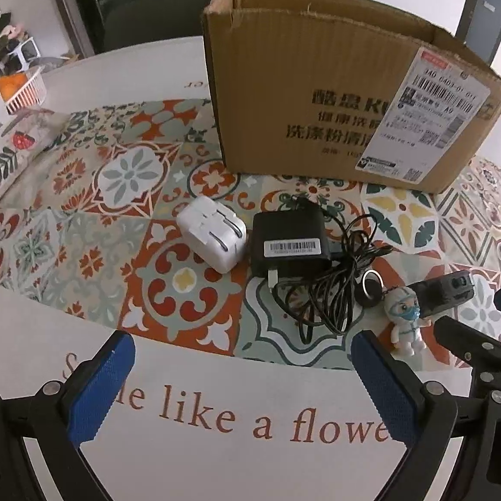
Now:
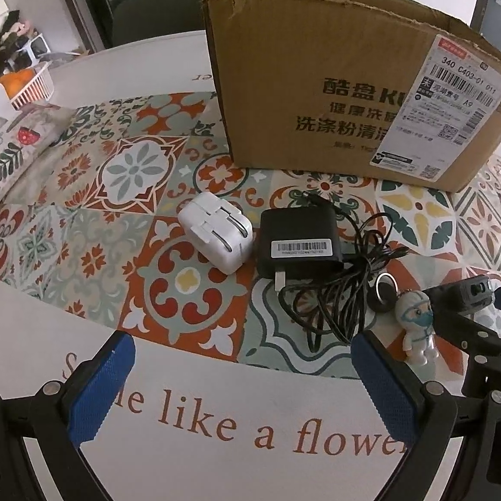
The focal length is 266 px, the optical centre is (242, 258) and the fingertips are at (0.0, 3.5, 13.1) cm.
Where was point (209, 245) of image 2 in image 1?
[207, 246]
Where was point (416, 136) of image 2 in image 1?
[399, 142]
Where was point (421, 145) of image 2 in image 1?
[404, 150]
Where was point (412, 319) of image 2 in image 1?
[399, 313]
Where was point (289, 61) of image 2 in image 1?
[282, 73]
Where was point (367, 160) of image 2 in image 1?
[352, 164]
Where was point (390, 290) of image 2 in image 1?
[376, 286]
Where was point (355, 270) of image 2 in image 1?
[342, 268]
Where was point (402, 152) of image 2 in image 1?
[385, 157]
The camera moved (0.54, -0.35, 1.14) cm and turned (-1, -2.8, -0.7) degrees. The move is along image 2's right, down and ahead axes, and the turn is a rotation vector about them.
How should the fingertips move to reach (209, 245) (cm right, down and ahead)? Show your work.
Same point in image 1: (207, 246)
Lens distortion: small
Without the rotation = (207, 246) rotated by (1, 2.8, 0.7) degrees = (220, 241)
Disparity in x = 220 - 209 = 11 px
Pixels from centre = 220 - 242 = -22 px
Depth = (focal length * move right - pixels from centre * move ahead) / disparity = (266 * 0.54 - (-22) * 1.14) / 11 = (143.64 - (-25.08)) / 11 = 168.72 / 11 = 15.3 cm
Right of the camera = (x - centre x) * depth / focal length = (209 - 242) * 15.3 / 266 = -1.9 cm
Down from the camera = (y - centre y) * depth / focal length = (245 - 258) * 15.3 / 266 = -0.7 cm
Offset = (right, down, depth) - fingertips = (-1.9, -0.7, 15.3) - (0.0, 3.5, 13.1) = (-1.9, -4.2, 2.2) cm
Would the fingertips close on that exact spot? no
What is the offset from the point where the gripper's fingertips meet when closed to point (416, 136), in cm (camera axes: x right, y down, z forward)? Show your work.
Same point in image 1: (399, 142)
Lens distortion: too large to triangulate
Depth by eye ≈ 15.2 cm
Right of the camera ≈ 13.0 cm
Down from the camera ≈ -9.1 cm
Offset = (right, down, depth) - fingertips = (13.0, -9.1, 15.2) - (0.0, 3.5, 13.1) = (13.0, -12.6, 2.1) cm
Would the fingertips close on that exact spot? no
